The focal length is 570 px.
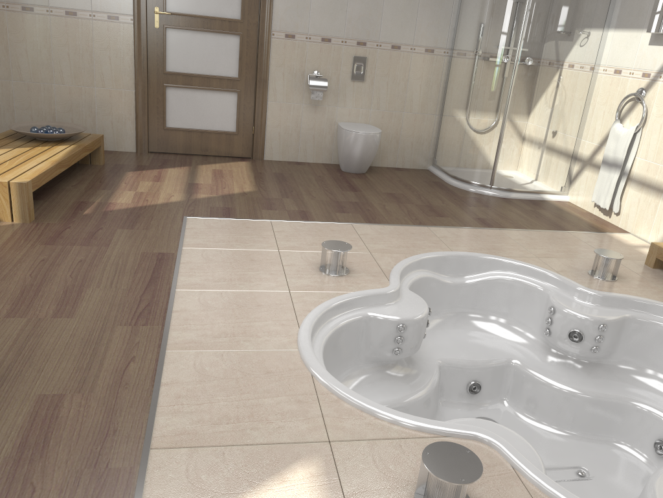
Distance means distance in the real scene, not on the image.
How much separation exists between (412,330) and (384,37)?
314 cm

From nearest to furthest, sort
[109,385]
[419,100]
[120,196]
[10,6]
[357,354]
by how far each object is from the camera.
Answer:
[109,385] → [357,354] → [120,196] → [10,6] → [419,100]

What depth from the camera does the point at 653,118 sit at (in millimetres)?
3821

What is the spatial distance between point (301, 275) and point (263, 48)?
267cm

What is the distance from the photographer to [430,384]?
8.83 feet

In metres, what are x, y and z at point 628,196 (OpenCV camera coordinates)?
(2.09, -0.37, 4.03)

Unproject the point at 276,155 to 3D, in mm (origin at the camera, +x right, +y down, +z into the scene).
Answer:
(-481, -817, 5049)

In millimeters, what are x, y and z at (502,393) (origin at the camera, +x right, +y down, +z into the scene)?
(899, 759, 3012)

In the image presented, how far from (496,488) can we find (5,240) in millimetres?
2457

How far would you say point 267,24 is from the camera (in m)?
4.63

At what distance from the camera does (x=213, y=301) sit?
2381 millimetres

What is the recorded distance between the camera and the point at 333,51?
482 cm

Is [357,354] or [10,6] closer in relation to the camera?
[357,354]

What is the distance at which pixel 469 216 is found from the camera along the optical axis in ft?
13.1

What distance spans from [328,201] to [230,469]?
2.67 meters

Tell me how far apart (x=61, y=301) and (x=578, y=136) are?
12.9 feet

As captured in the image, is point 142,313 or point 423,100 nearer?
point 142,313

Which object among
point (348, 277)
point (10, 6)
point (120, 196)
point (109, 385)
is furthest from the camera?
point (10, 6)

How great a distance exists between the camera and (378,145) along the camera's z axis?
187 inches

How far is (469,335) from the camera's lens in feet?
10.4

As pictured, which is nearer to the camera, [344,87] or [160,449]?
[160,449]

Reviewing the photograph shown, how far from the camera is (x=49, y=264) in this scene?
2.57 meters

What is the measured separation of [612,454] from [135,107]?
4.12 meters
